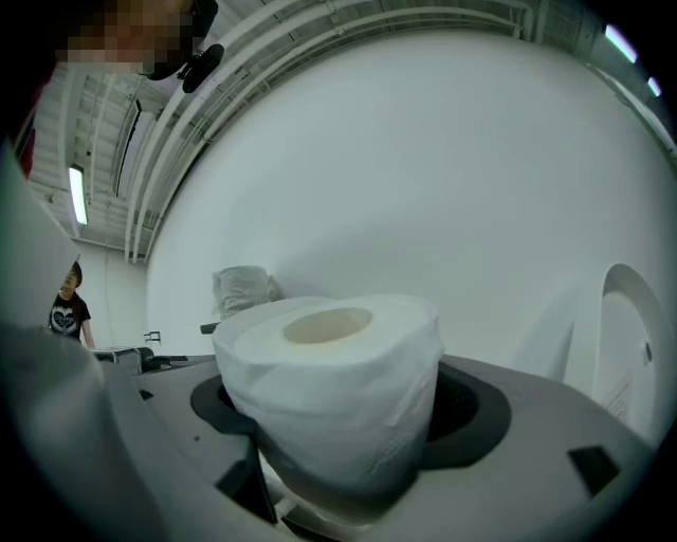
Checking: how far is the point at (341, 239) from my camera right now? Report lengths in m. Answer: 0.311 m.
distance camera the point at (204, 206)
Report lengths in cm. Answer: Maybe 70.2 cm.
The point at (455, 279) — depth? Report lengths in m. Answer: Maybe 0.226 m.
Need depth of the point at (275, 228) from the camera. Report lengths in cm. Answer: It's 39.6 cm away.
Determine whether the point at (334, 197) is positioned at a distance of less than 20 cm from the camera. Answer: No.
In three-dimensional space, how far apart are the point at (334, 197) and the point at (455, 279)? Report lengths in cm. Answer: My estimate is 28.9 cm.
